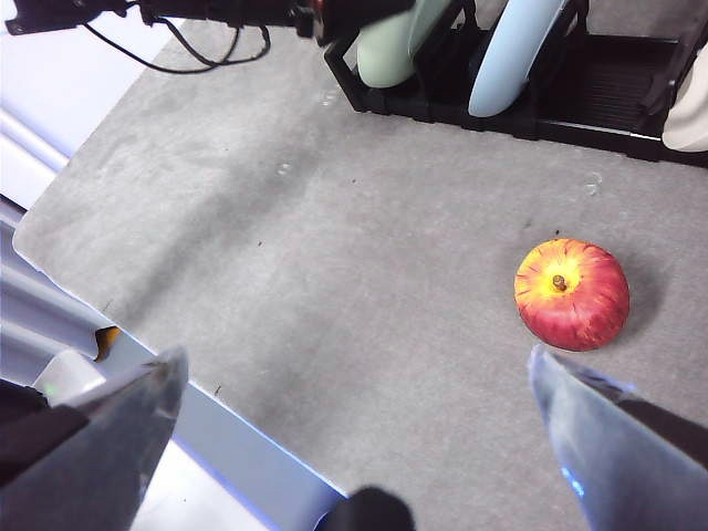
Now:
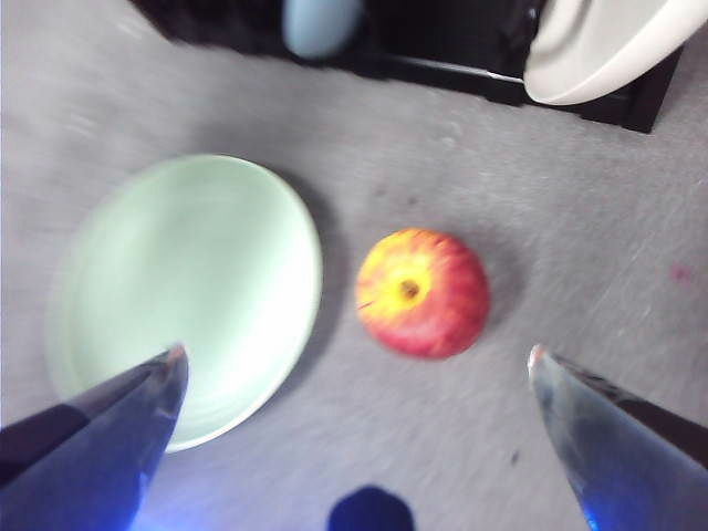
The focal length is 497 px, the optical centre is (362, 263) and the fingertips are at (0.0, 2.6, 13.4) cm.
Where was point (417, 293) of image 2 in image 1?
[567, 285]
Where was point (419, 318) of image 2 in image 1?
[568, 303]
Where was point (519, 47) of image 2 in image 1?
[658, 113]
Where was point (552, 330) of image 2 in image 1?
[685, 340]
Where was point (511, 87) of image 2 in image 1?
[651, 144]
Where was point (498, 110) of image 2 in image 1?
[636, 164]
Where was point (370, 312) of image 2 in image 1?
[526, 298]
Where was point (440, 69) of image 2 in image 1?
[588, 129]
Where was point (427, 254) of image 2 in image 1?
[577, 256]
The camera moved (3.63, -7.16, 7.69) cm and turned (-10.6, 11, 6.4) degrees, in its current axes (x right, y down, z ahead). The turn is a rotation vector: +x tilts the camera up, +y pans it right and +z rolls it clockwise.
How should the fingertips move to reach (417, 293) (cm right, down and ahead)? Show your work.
Same point in image 1: (567, 285)
Lens distortion: small
Without the rotation = (567, 285) rotated by (10.6, -11, -6.4) degrees = (460, 177)
Parallax in y = 177 - 293 = -116 px
Pixels from centre = 177 - 263 = -86 px
Depth = (focal length * move down - pixels from centre * move ahead) / parallax = (497 * (-7.16) - (-86) * 7.69) / (-116) = (-3558.52 - (-661.34)) / (-116) = -2897.18 / (-116) = 25.0 cm
Right of the camera = (x - centre x) * depth / focal length = (417 - 362) * 25.0 / 497 = 2.8 cm
Down from the camera = (y - centre y) * depth / focal length = (293 - 263) * 25.0 / 497 = 1.5 cm
Offset = (right, down, depth) - fingertips = (2.8, 1.5, 25.0) - (0.0, 2.6, 13.4) = (2.8, -1.1, 11.6) cm
Between the fingers? no
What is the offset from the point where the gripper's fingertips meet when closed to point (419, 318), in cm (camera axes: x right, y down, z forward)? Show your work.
Same point in image 1: (568, 303)
Lens distortion: small
Without the rotation = (568, 303) rotated by (10.6, -11, -6.4) degrees = (462, 194)
Parallax in y = 194 - 318 = -124 px
Pixels from centre = 194 - 263 = -69 px
Depth = (focal length * move down - pixels from centre * move ahead) / parallax = (497 * (-7.16) - (-69) * 7.69) / (-124) = (-3558.52 - (-530.61)) / (-124) = -3027.91 / (-124) = 24.4 cm
Right of the camera = (x - centre x) * depth / focal length = (419 - 362) * 24.4 / 497 = 2.8 cm
Down from the camera = (y - centre y) * depth / focal length = (318 - 263) * 24.4 / 497 = 2.7 cm
Offset = (right, down, depth) - fingertips = (2.8, 2.7, 24.4) - (0.0, 2.6, 13.4) = (2.8, 0.1, 11.0) cm
Between the fingers? no
